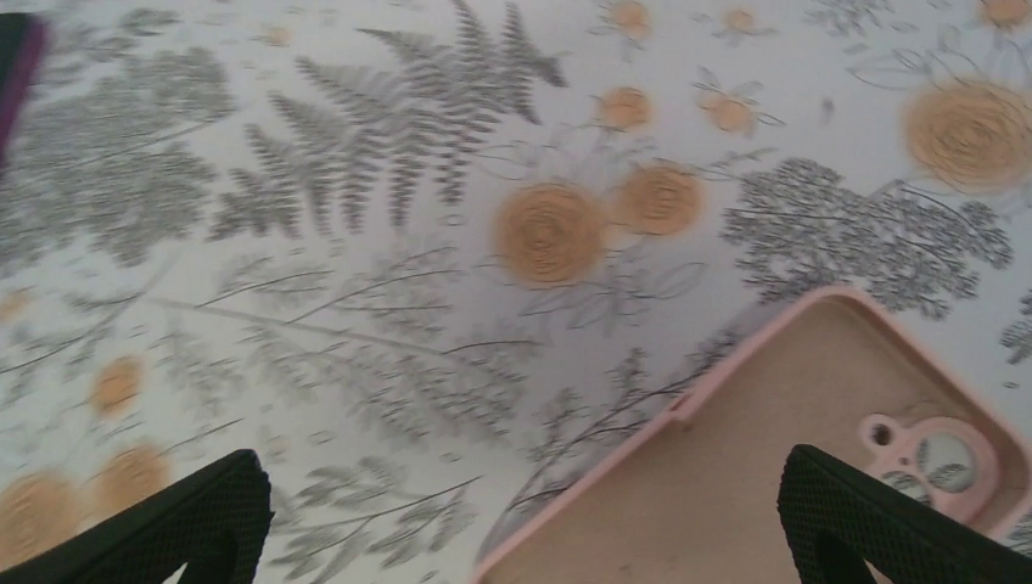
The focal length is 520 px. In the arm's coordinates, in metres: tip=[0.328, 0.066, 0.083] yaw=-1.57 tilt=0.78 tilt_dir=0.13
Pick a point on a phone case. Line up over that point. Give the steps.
Phone case: at (829, 383)
Spot straight below the gripper: (563, 478)
Error right in the picture ≈ 0.083 m
Error up in the picture ≈ 0.027 m
Picture right, in the arm's axes = (cos(yaw), sin(yaw)) = (cos(-1.57), sin(-1.57)) = (0.001, -1.000)
Picture up, in the arm's axes = (-sin(yaw), cos(yaw)) = (1.000, 0.001)
Move = error right × picture right + error up × picture up = 0.083 × (0.001, -1.000) + 0.027 × (1.000, 0.001) = (0.027, -0.083) m
Target = tip + move = (0.328, 0.066) + (0.027, -0.083) = (0.355, -0.017) m
Length of the move = √(0.027² + (-0.083)²) = 0.087 m
Already lined up (within 0.02 m)? 0.087 ≥ 0.02, so no
